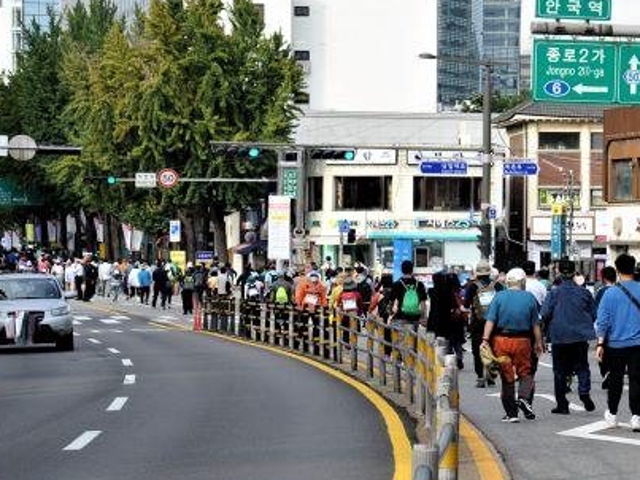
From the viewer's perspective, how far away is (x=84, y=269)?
7480 centimetres

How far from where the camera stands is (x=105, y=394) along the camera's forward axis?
24113mm

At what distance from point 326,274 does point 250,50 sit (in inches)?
1399

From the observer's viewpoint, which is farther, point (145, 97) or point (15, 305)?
point (145, 97)

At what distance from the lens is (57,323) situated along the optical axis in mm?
36855

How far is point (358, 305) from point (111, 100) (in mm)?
48213

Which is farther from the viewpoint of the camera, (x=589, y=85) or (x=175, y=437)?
(x=589, y=85)

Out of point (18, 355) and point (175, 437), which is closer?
point (175, 437)

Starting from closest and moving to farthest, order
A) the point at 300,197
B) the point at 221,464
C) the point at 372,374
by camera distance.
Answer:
the point at 221,464 < the point at 372,374 < the point at 300,197

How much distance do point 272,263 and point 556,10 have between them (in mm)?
43375

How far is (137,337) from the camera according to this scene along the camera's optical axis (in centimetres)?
4391

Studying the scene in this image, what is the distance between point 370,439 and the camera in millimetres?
16925

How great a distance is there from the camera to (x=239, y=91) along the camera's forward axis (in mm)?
74308

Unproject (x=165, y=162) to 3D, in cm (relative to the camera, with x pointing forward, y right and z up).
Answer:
(7349, -661, 332)

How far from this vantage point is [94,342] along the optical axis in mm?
41363

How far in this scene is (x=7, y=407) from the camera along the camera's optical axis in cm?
2224

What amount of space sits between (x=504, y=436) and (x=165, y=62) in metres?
58.0

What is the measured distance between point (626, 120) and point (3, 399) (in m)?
50.3

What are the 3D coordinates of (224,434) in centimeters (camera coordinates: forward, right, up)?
(1782, -99, -203)

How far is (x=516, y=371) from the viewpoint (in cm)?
1850

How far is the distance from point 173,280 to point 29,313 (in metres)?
41.1

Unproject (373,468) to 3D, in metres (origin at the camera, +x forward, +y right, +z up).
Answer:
(14.41, 0.46, -1.93)

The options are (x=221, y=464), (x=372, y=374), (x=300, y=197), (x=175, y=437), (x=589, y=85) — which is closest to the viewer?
(x=221, y=464)
